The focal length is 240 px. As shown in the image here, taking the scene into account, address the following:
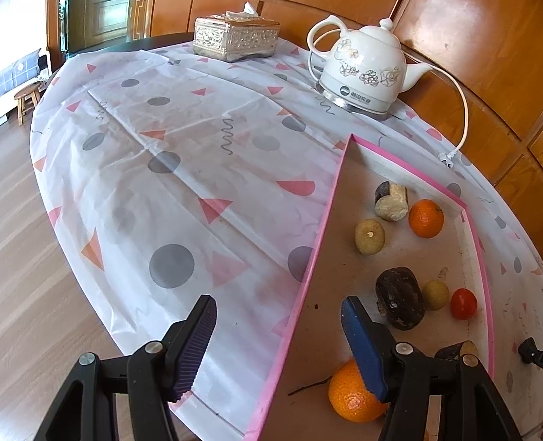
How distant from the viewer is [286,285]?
0.519ft

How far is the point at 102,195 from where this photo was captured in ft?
0.559

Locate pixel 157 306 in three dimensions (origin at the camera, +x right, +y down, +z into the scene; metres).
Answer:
(-0.073, 0.053, 0.135)

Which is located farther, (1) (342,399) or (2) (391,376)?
(1) (342,399)

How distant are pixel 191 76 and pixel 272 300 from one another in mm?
378

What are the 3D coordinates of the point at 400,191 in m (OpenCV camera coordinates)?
(0.123, -0.029, 0.208)

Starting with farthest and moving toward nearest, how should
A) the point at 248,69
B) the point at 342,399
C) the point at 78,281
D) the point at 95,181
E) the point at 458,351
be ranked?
the point at 248,69, the point at 95,181, the point at 78,281, the point at 458,351, the point at 342,399

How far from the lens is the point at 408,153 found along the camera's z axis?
30.9 centimetres

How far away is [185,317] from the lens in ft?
0.434

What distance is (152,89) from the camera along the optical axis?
0.974 feet

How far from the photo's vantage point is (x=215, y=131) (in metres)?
0.252

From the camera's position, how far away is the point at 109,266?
150mm

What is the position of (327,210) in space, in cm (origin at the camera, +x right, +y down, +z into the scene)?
(3.9, -0.7, 16.7)

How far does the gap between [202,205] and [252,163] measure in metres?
0.073

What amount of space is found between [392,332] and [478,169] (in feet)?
1.612

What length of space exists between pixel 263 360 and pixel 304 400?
0.035 meters

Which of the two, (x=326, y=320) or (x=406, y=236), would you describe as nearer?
(x=326, y=320)

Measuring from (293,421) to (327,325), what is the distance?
66mm

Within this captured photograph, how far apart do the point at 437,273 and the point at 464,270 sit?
2.22 inches

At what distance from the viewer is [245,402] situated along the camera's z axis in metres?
0.113

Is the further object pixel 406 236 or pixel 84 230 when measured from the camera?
pixel 406 236

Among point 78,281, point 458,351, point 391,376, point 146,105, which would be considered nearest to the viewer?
point 391,376

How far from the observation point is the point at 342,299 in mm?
159
